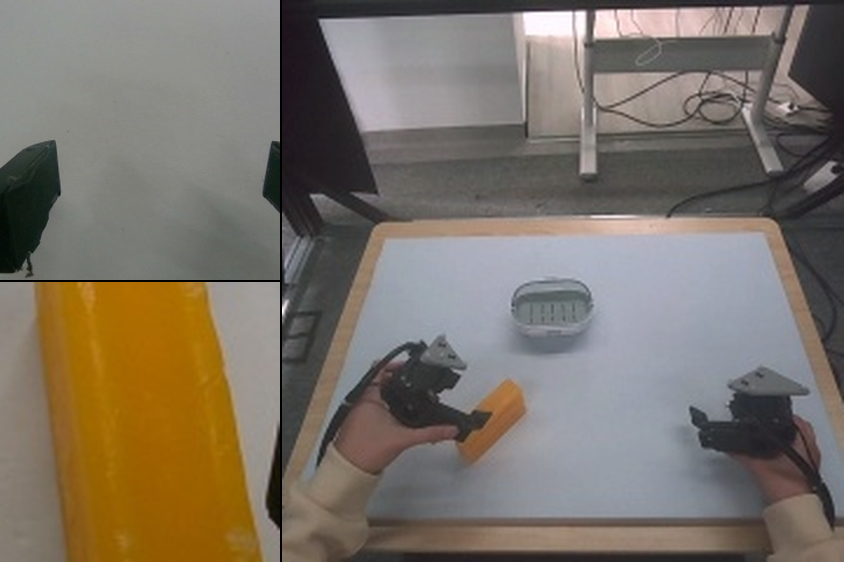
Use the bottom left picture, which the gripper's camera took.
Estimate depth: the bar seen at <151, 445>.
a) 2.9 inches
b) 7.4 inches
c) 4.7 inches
c) 4.7 inches
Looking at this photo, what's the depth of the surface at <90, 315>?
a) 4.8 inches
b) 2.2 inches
a) 4.8 inches
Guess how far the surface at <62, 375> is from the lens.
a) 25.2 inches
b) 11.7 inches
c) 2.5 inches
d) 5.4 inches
d) 5.4 inches
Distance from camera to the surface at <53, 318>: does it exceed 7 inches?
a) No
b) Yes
a) No
